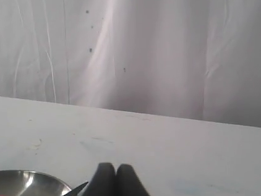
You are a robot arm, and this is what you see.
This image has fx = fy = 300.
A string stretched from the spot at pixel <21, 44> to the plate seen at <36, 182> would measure 51.9 centimeters.
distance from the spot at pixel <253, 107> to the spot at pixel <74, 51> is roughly 48.4 centimeters
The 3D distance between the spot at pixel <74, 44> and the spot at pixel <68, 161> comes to 37.3 centimeters.
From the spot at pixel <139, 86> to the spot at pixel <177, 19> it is 19.8 centimeters.
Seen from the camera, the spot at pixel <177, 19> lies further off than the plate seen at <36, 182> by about 23.4 centimeters.
